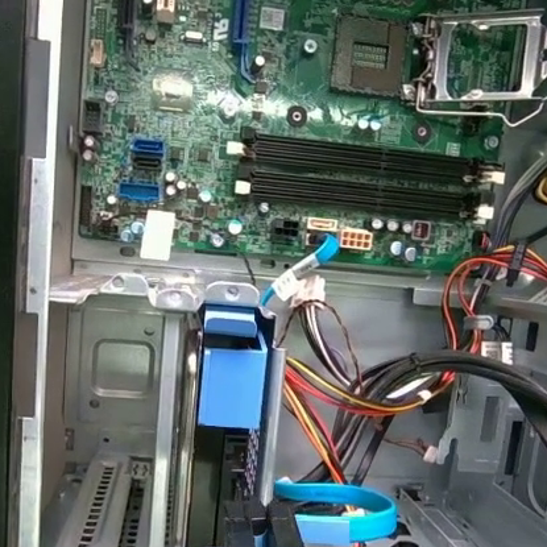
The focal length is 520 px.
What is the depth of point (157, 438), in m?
0.177
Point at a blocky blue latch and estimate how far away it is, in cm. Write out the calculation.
Location: (232, 378)
Opposite edges: (202, 365), (267, 369)
Size in pixels = √((267 - 202)² + (369 - 365)²) = 65 px
Physical size ≈ 2.2 cm
Distance from the camera = focal length × physical size / size in pixels = 520 × 2.2 / 65 = 17.6 cm
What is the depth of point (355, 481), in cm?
32.9
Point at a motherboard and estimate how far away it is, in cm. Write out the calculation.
Location: (256, 119)
Opposite edges: (79, 135), (500, 135)
Size in pixels = 500 - 79 = 421 px
Physical size ≈ 24.8 cm
Distance from the camera = focal length × physical size / size in pixels = 520 × 24.8 / 421 = 30.6 cm
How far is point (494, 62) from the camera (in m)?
0.304
